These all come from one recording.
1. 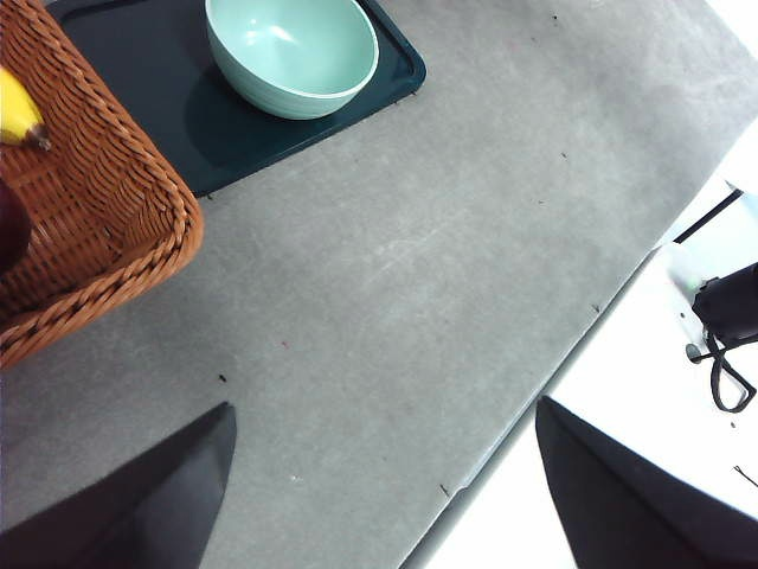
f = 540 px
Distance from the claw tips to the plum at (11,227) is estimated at 22.7 centimeters.
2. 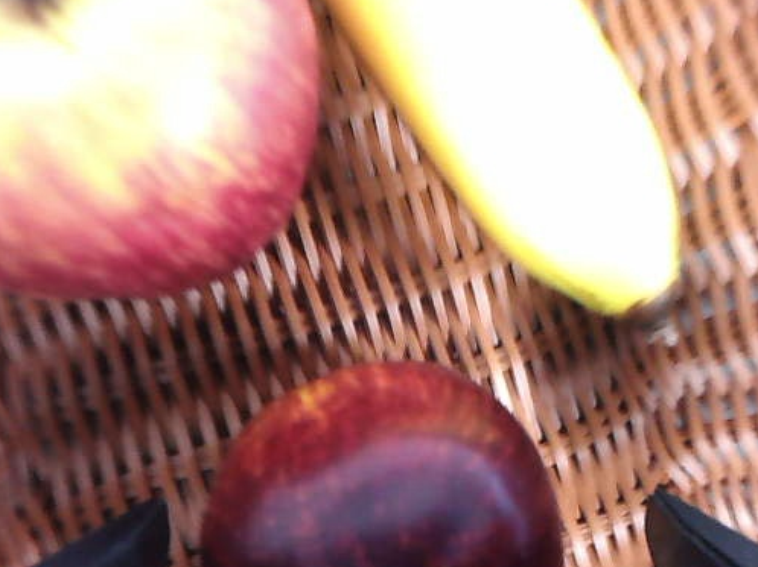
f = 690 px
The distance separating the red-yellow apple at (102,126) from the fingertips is 7.8 centimeters.
